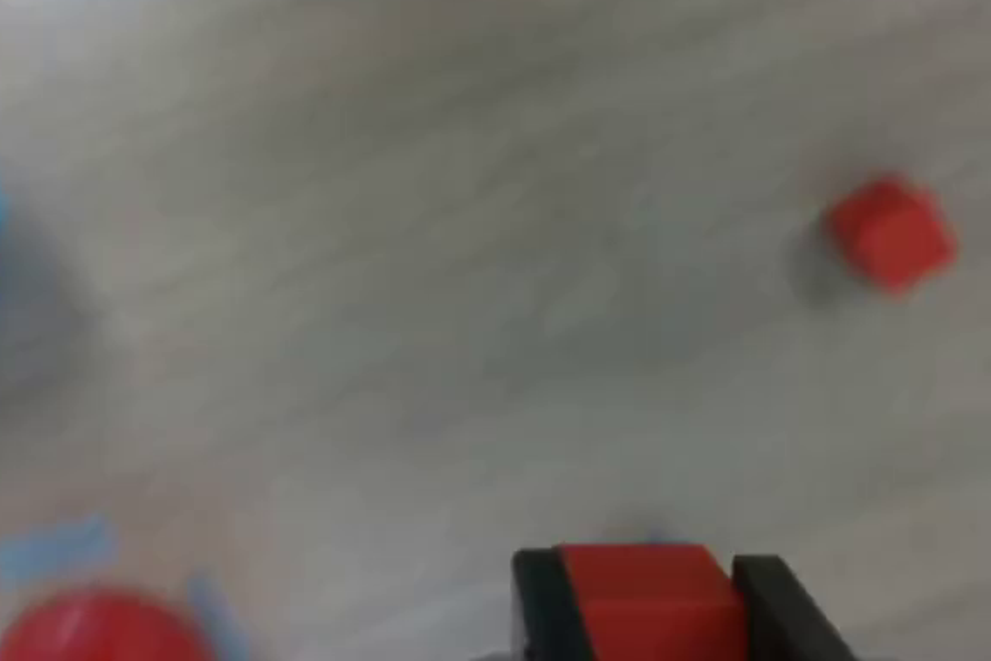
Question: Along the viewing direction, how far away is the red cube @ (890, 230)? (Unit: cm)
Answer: 32.1 cm

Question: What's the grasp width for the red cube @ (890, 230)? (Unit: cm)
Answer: 3.1 cm

